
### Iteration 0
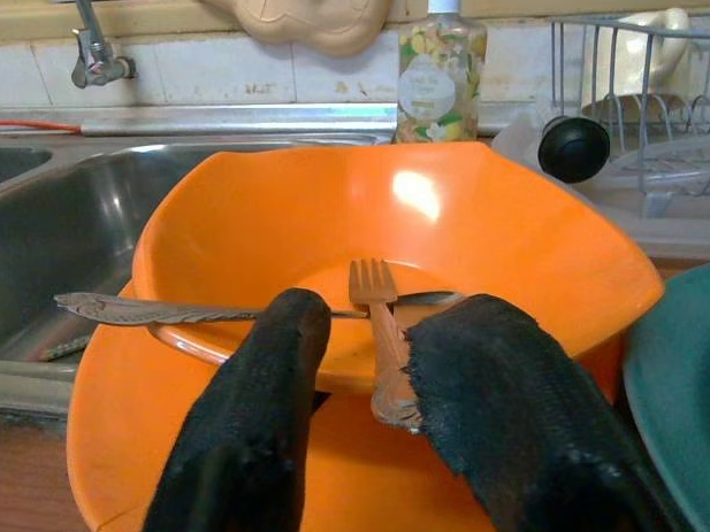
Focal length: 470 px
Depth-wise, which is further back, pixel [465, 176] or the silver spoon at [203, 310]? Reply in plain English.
Pixel [465, 176] is the more distant one.
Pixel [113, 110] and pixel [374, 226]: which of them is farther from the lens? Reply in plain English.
Pixel [113, 110] is farther.

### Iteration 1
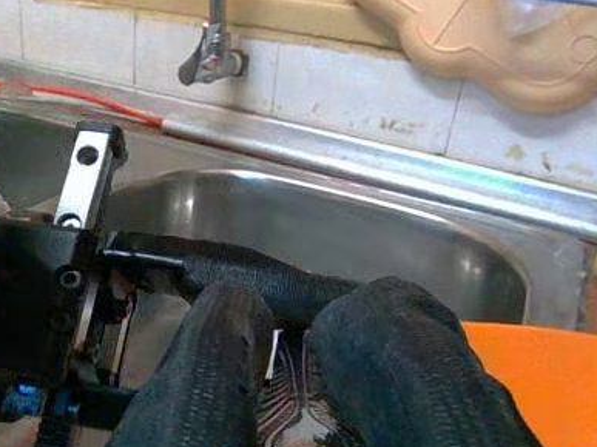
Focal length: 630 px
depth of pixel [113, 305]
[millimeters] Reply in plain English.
I'd estimate 162 mm.
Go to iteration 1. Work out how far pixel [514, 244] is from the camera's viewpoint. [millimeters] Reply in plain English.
Close to 491 mm.
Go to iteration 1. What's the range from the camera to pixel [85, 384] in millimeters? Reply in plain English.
I'd say 147 mm.

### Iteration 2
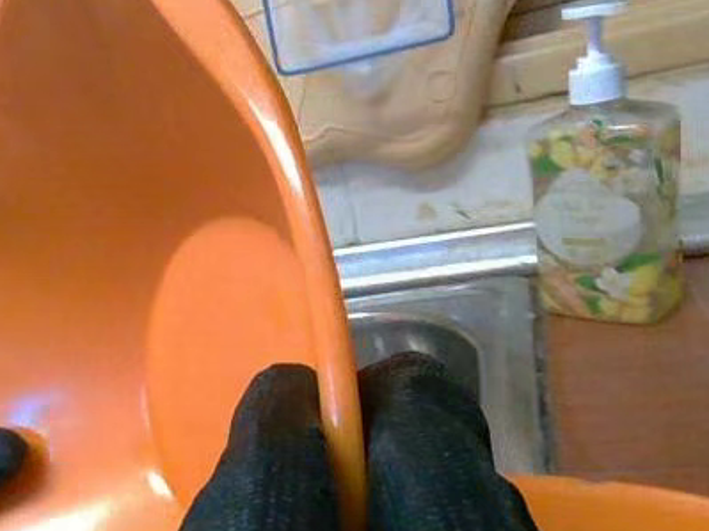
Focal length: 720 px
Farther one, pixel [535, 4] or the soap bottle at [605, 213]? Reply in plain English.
Looks like pixel [535, 4].
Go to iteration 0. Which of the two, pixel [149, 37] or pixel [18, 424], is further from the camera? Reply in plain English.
Pixel [149, 37] is the more distant one.
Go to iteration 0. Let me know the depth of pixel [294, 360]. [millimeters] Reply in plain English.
I'd say 77 mm.
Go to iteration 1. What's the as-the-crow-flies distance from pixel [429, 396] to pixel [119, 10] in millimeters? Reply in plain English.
Somewhere around 742 mm.
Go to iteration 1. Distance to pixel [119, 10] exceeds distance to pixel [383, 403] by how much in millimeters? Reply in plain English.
Roughly 648 mm farther from the camera.
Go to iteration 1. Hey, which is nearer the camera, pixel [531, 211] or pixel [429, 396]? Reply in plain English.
Pixel [429, 396] is closer.
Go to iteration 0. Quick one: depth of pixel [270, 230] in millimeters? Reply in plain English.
I'd say 244 mm.
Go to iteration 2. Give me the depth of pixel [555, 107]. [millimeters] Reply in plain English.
Close to 536 mm.
